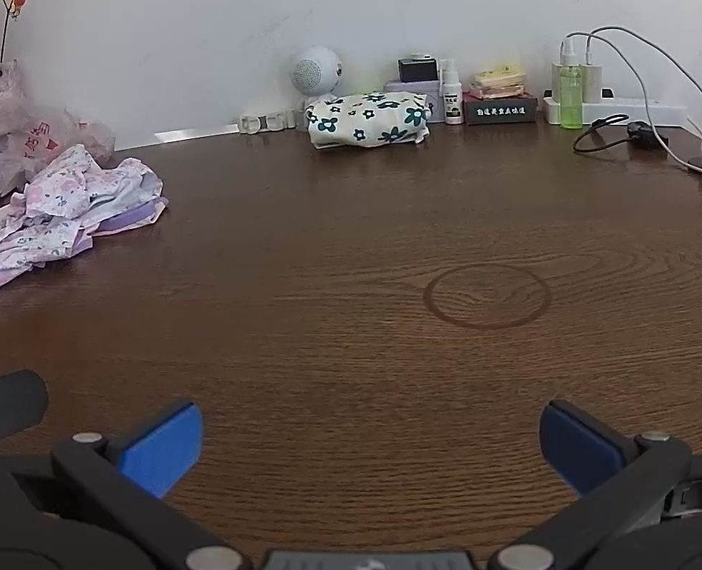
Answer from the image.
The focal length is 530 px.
**Question:** Quick one: the spot at pixel (298, 528) or the spot at pixel (72, 311), which is farther out from the camera? Answer in JSON.
**Answer:** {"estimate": "spot at pixel (72, 311)"}

**Question:** Give the depth of the spot at pixel (560, 364) relative to the camera. [inches] Answer in JSON.
**Answer:** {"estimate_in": 9.9}

**Question:** So how far away from us is the spot at pixel (266, 379) in this picture, in inches? Answer in JSON.
**Answer:** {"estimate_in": 10.7}

**Question:** Determine the distance from the spot at pixel (394, 536) to the spot at pixel (72, 311). [inches] Answer in JSON.
**Answer:** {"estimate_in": 11.9}

